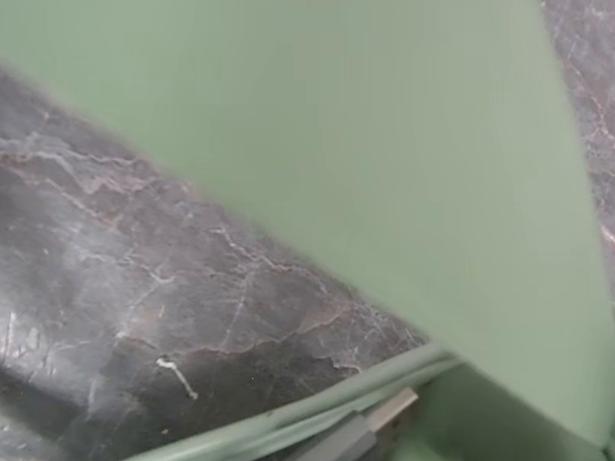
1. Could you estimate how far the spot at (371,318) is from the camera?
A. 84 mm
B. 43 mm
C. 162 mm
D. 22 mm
C
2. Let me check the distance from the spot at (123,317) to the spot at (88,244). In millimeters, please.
19 mm
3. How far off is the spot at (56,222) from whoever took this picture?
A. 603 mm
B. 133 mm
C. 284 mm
B
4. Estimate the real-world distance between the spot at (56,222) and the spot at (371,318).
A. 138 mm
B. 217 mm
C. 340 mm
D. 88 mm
D
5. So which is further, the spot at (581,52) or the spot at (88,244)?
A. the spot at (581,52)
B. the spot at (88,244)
A
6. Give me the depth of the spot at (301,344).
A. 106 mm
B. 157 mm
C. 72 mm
B
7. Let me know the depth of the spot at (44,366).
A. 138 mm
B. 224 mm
A
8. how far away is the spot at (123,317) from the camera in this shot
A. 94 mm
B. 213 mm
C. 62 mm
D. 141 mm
D
